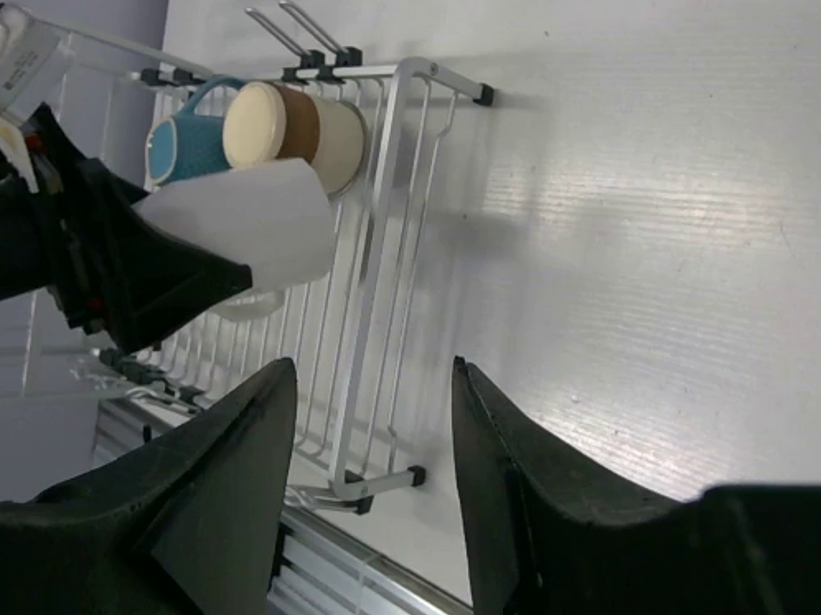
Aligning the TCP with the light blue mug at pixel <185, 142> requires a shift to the left.
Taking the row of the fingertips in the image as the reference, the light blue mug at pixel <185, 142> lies above it.
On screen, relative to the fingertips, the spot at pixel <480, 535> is lower.
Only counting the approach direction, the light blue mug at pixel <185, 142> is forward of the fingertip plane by 0.316 m.
